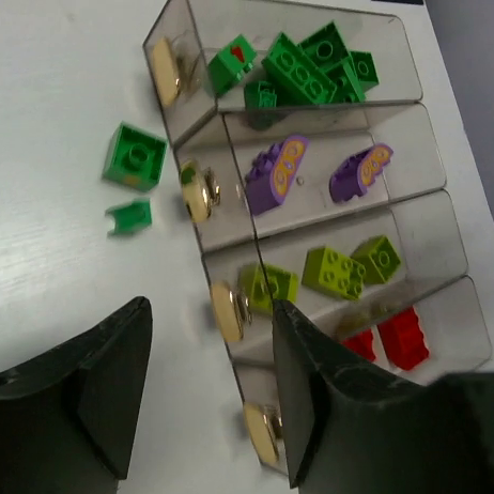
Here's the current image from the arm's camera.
What would you say the width of the small dark green lego located at [135, 157] is?

Somewhere near 3.4 cm.

Please give distance of the green brick located at [232, 61] from the small dark green lego located at [135, 157].

Close to 10.2 cm.

